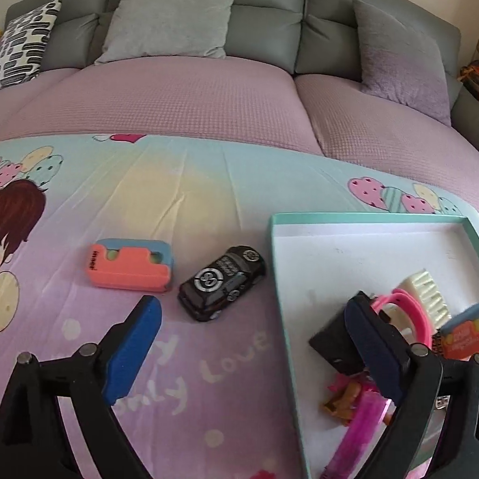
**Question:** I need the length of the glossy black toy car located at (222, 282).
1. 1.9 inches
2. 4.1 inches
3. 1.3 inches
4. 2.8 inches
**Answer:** 4

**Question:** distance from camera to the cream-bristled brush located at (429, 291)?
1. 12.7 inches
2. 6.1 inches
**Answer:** 2

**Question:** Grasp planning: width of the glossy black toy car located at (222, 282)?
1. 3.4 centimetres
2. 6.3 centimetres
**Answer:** 1

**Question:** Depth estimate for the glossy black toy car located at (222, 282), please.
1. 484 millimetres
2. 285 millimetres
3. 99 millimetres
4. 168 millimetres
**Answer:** 4

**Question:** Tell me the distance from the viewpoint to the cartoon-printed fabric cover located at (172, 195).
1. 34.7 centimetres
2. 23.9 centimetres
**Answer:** 2

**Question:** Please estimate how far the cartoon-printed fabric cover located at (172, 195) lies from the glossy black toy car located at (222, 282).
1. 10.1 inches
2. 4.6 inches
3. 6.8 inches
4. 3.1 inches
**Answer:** 2

